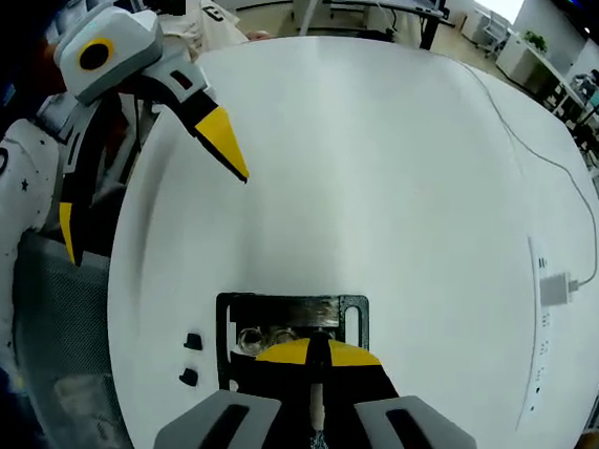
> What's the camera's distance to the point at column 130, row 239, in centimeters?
22.2 centimeters
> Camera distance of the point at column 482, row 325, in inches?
6.2 inches
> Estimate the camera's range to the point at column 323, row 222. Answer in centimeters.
20.9 centimeters
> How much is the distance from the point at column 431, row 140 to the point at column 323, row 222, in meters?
0.185 meters
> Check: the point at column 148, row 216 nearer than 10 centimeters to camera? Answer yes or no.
no
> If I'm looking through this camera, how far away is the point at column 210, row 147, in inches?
4.9 inches
